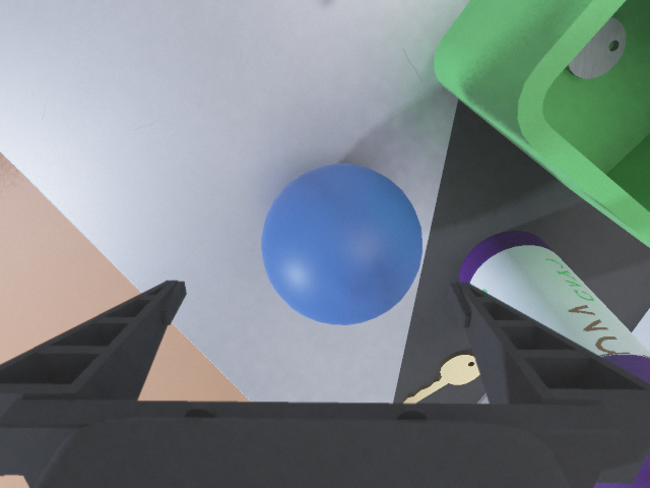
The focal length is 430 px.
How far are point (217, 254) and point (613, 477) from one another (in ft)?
0.590

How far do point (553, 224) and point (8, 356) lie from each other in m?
1.368

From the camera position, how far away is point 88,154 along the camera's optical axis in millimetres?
191

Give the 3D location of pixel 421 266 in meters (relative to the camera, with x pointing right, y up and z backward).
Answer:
(0.051, -0.012, -0.226)

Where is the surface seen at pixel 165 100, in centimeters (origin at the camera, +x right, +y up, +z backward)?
(-6.8, 6.1, -18.0)

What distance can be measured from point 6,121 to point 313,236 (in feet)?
0.480

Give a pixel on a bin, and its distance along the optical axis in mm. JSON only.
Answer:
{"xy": [586, 112], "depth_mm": 184}

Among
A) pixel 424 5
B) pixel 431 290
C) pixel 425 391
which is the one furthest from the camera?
pixel 425 391

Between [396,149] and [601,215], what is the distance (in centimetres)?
11.1

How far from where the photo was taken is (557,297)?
16.8cm

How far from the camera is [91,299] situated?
1.053 meters

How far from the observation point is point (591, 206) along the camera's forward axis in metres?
0.210

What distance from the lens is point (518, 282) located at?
184 mm

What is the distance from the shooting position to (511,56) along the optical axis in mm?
112

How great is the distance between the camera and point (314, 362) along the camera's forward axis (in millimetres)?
258

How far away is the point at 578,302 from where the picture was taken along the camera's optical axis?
0.540 feet

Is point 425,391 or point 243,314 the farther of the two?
point 425,391

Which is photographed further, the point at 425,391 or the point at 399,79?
the point at 425,391

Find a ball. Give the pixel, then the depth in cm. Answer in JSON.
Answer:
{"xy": [341, 244], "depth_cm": 14.5}

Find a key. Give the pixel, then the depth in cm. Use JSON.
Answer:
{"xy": [599, 52], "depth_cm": 16.9}
